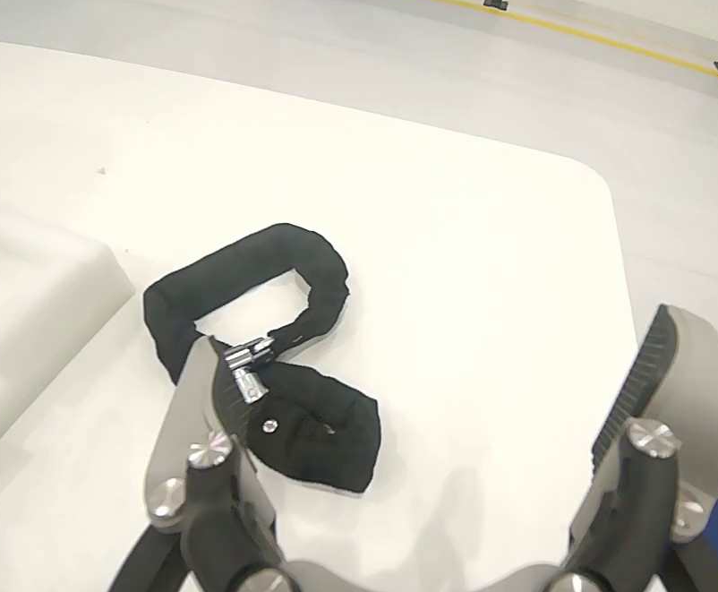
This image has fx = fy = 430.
At what distance from the camera does the spot at (x=186, y=38) appear (inches)? Format: JSON
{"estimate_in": 78}
What distance separates the spot at (x=320, y=0) from the camera (inches)? Format: JSON
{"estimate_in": 93}
From the camera, how far is the spot at (x=244, y=362) (inches)? Format: JSON
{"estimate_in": 11}
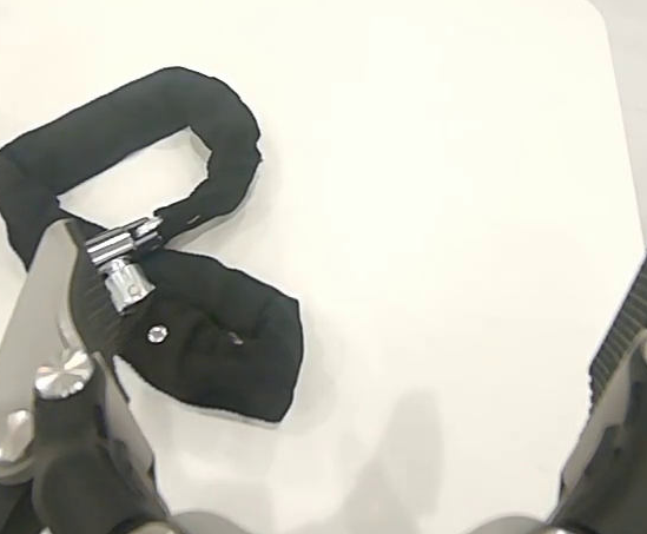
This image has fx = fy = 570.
At what distance from the camera does the spot at (x=248, y=118) appear (inches)? Format: JSON
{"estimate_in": 12}
What distance separates the spot at (x=450, y=509) from the camera (inches)? Format: JSON
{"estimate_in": 10}
From the camera, how far is the spot at (x=487, y=357) (inches)? Format: JSON
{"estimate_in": 11}
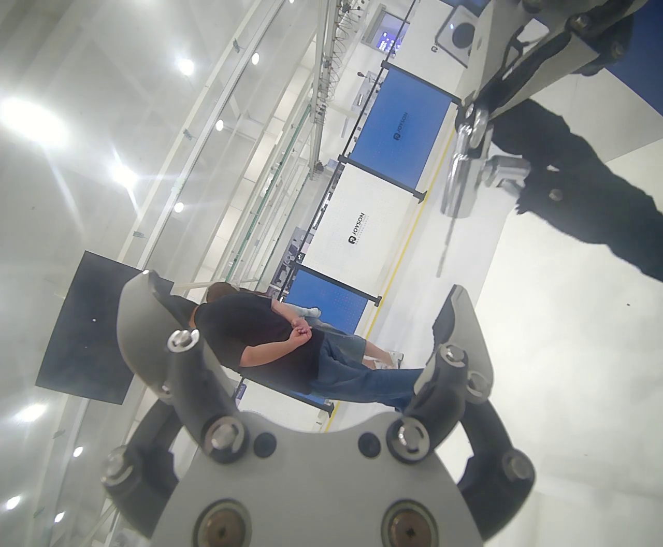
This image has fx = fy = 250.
At what distance from the camera does the spot at (x=575, y=82) appear (inches)? Format: JSON
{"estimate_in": 49}
What distance separates the spot at (x=426, y=66) from the camera (inches)? Format: JSON
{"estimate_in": 123}
From the camera, how far is the spot at (x=319, y=242) (inches)? Format: JSON
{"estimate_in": 120}
